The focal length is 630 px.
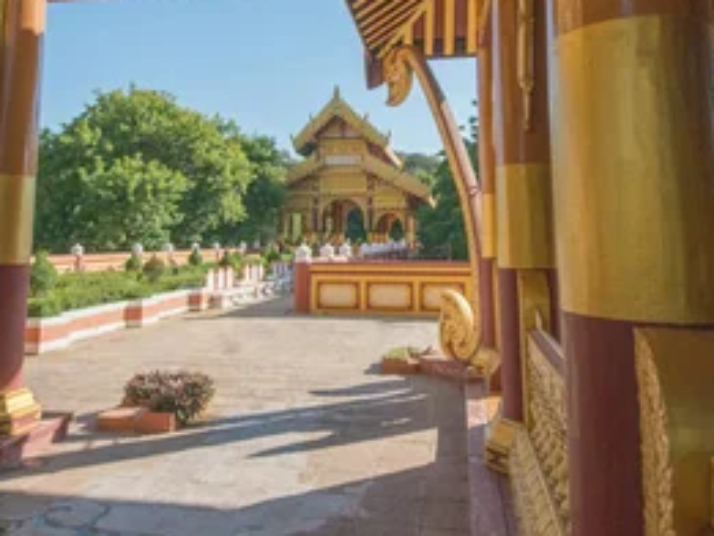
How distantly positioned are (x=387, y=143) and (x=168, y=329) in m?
23.1

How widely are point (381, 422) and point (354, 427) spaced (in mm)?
305

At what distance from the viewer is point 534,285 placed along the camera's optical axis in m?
4.04

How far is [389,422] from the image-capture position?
5.92 m

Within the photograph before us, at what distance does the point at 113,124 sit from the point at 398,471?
30.2 metres

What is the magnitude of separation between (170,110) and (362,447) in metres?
29.6

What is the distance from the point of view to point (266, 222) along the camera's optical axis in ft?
117

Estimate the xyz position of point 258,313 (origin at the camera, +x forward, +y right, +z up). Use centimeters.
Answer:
(1535, -236, -93)

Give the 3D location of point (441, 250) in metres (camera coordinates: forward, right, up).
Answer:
(27.61, 3.64, 1.00)

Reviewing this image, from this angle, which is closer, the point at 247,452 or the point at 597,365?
the point at 597,365

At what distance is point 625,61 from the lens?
1.42 m

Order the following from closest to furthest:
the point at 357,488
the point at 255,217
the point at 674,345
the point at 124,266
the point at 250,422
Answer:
the point at 674,345 < the point at 357,488 < the point at 250,422 < the point at 124,266 < the point at 255,217

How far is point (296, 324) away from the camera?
13168mm

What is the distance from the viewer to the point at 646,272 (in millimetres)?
1443

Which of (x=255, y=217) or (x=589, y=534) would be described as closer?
(x=589, y=534)

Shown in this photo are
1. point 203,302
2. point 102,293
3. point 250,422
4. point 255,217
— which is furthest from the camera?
point 255,217

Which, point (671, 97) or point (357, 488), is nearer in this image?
point (671, 97)

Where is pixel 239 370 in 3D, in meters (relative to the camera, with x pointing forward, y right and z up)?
(8.31, -1.51, -1.22)

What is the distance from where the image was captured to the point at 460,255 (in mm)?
27944

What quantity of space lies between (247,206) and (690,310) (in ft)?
114

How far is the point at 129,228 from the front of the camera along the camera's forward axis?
84.4 feet

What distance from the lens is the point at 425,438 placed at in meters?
5.46

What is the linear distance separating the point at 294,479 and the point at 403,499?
0.78 m
